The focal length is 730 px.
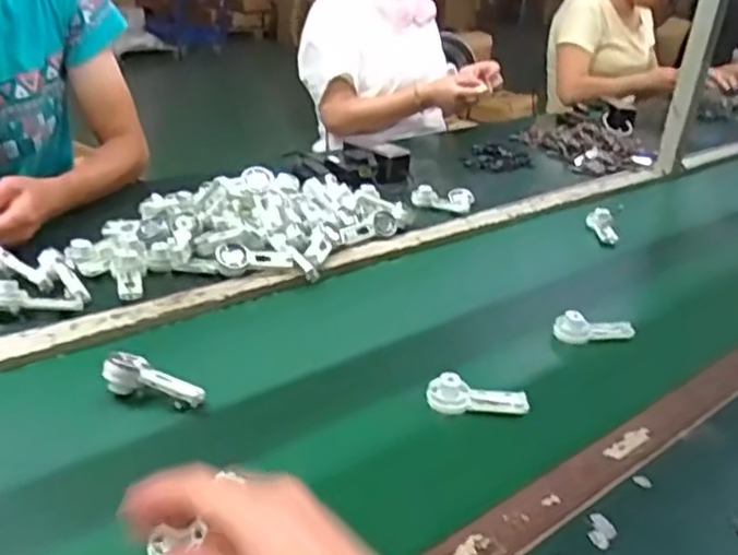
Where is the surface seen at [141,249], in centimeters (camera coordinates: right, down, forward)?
(-27.4, -3.4, 87.5)

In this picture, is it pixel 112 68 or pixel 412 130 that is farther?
pixel 412 130

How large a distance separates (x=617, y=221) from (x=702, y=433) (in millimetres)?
523

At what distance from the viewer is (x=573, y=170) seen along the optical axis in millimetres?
1417

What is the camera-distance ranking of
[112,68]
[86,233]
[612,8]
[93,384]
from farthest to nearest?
[612,8]
[112,68]
[86,233]
[93,384]

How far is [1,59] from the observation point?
3.228 feet

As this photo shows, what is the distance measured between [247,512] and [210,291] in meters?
0.51

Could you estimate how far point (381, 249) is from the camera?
38.50 inches

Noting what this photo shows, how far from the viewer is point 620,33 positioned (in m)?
2.04

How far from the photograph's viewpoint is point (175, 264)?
0.87 meters

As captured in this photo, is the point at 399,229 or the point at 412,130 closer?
the point at 399,229

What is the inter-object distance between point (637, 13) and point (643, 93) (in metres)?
0.23

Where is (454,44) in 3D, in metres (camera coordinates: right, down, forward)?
(0.241, -0.656, 2.046)

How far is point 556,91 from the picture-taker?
2.09 meters

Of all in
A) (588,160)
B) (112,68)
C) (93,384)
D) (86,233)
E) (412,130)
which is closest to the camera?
(93,384)

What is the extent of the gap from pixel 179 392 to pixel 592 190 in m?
0.89

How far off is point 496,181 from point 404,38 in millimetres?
510

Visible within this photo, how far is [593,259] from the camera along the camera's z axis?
109.3 centimetres

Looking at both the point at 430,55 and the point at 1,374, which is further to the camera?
the point at 430,55

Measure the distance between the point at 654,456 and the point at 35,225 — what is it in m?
0.75

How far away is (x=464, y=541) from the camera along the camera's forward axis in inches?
20.87

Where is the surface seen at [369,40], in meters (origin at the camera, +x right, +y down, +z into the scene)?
(0.001, -0.518, 1.593)

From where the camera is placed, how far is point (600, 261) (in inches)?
43.06
